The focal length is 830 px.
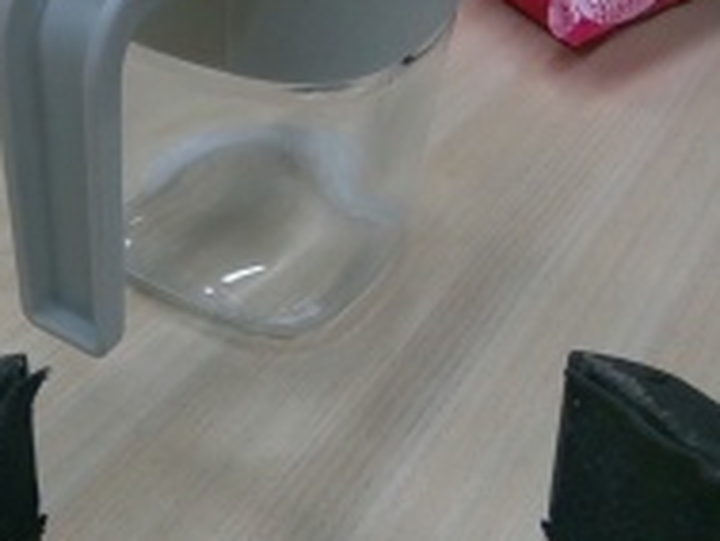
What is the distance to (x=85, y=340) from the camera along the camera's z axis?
0.153 meters

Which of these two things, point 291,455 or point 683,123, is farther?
point 683,123

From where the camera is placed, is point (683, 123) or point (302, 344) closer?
point (302, 344)

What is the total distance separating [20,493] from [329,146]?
0.593 feet

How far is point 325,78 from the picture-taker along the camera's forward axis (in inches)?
5.85

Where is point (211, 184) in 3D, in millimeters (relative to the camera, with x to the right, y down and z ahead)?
(-43, -24, 235)

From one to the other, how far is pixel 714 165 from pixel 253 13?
18.9 cm

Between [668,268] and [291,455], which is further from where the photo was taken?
[668,268]

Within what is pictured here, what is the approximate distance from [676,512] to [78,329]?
0.369ft

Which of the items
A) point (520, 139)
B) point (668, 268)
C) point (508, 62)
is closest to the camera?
point (668, 268)

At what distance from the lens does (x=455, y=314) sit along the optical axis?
0.210 metres

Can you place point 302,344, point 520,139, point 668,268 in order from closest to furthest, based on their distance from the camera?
point 302,344 → point 668,268 → point 520,139

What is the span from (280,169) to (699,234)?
12.0 centimetres

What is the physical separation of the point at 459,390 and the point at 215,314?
0.196 feet

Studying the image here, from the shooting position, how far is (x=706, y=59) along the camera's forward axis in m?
0.337

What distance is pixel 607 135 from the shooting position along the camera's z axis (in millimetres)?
286

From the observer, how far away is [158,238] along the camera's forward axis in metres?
0.215

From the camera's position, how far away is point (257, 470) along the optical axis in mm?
166

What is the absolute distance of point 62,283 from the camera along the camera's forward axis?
15.1 cm

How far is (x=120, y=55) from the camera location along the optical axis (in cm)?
12.2

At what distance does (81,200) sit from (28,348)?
6.3 centimetres

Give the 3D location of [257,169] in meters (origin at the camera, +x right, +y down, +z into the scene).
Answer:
(-0.031, -0.029, 0.243)

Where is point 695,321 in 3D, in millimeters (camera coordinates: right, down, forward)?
(83, 14, 222)
